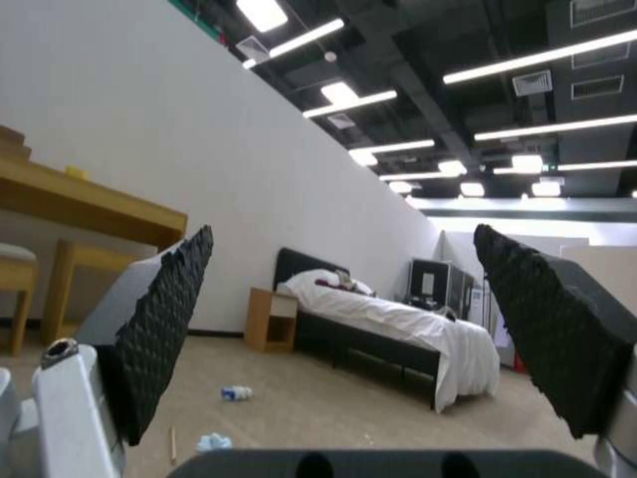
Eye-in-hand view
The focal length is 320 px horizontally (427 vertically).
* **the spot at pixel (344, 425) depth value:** 1.74 meters.
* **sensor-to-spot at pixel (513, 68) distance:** 4.79 meters.
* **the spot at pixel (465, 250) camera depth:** 7.06 meters.
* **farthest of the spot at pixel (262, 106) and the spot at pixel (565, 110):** The spot at pixel (565, 110).
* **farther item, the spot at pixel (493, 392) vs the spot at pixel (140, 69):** The spot at pixel (493, 392).
